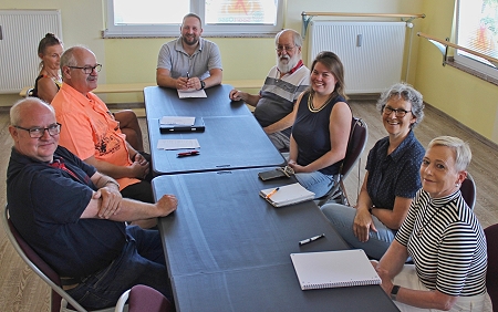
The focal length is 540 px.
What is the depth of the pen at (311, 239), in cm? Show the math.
Edge pixels: (298, 244), (324, 235)
Actual size parallel to the image plane ≈ 10.0 cm
Size in pixels = √((324 − 298)² + (244 − 235)²) = 28 px
Distance from the camera = focal length × actual size / size in pixels = 540 × 10.0 / 28 = 192.9 cm
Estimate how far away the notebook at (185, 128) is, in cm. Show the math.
Edge pixels: (159, 126), (204, 124)
Actual size parallel to the image plane ≈ 25.9 cm
Size in pixels = √((204 − 159)² + (126 − 124)²) = 45 px
Distance from the camera = focal length × actual size / size in pixels = 540 × 25.9 / 45 = 310.8 cm
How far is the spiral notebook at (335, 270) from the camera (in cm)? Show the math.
Edge pixels: (295, 272), (373, 267)
Actual size parallel to the image plane ≈ 25.4 cm
Size in pixels = √((373 − 295)² + (272 − 267)²) = 78 px
Distance from the camera = focal length × actual size / size in pixels = 540 × 25.4 / 78 = 175.8 cm
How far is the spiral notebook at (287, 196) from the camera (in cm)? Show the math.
Edge pixels: (267, 201), (313, 192)
Actual size parallel to the image plane ≈ 19.5 cm
Size in pixels = √((313 − 267)² + (201 − 192)²) = 47 px
Distance from the camera = focal length × actual size / size in pixels = 540 × 19.5 / 47 = 224.0 cm
